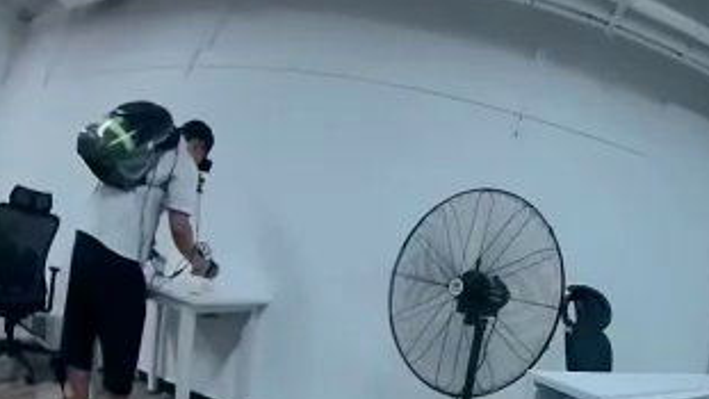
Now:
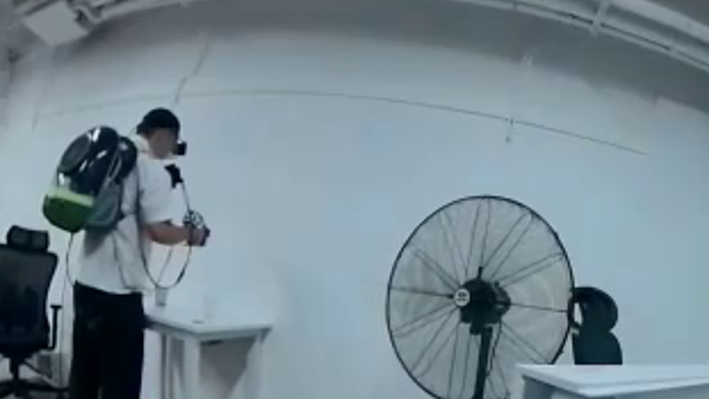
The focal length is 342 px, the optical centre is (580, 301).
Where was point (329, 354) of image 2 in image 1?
[323, 334]
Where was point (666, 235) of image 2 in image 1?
[666, 240]
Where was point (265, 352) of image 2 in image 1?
[260, 328]
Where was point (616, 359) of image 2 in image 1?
[609, 360]
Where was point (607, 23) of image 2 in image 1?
[623, 26]
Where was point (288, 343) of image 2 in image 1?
[284, 320]
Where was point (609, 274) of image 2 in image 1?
[604, 275]
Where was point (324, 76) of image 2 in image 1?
[338, 58]
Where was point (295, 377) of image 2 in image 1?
[287, 355]
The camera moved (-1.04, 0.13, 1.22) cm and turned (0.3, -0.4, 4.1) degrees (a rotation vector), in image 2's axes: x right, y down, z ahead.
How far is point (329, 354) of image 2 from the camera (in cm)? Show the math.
In image 1: (323, 334)
Lens distortion: too large to triangulate
Depth by eye ~ 158.4 cm
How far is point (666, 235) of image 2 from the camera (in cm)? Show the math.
In image 1: (666, 240)
Lens distortion: small
With the camera's turn undone = (666, 240) rotated by (-0.3, 0.4, -4.1) degrees = (664, 236)
Disparity in x = 664 - 666 = -2 px, too small to triangulate
Depth by eye ~ 201.3 cm
